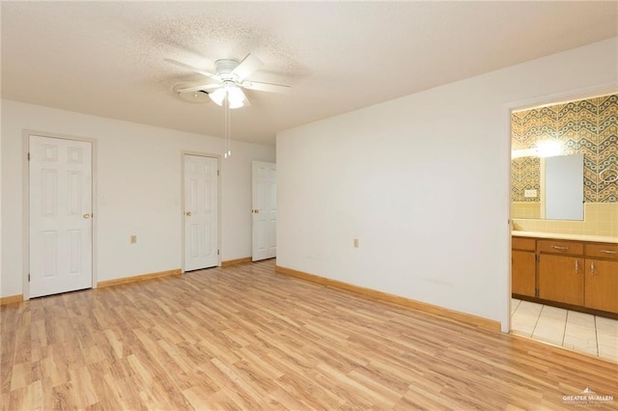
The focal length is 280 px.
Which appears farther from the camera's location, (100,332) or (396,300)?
(396,300)

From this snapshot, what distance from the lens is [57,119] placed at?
12.3 feet

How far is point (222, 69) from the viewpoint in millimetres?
2363

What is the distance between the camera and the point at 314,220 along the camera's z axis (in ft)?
14.4

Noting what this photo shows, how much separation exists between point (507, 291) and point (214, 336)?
9.06ft

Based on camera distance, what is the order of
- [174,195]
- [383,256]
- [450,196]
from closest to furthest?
1. [450,196]
2. [383,256]
3. [174,195]

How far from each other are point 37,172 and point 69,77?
5.52 ft

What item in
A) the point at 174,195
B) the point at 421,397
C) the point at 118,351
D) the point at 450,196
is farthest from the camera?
the point at 174,195

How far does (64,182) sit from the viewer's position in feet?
12.5

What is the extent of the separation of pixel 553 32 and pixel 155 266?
5.54m

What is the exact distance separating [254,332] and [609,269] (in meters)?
3.69

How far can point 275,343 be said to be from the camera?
95.2 inches

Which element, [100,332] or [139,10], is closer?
[139,10]

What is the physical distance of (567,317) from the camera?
294 cm

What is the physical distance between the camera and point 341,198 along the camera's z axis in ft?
13.1

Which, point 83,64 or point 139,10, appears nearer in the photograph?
point 139,10

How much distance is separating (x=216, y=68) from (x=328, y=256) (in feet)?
9.40

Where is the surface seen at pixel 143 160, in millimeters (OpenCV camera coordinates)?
(-2684, -728, 4480)

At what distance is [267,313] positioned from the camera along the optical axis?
122 inches

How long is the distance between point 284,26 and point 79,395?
2808 mm

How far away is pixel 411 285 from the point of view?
3.24 meters

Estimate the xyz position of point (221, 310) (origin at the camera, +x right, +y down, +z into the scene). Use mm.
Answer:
(-1010, 1211, 3195)

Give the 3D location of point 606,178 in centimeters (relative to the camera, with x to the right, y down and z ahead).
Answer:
(352, -33, 327)
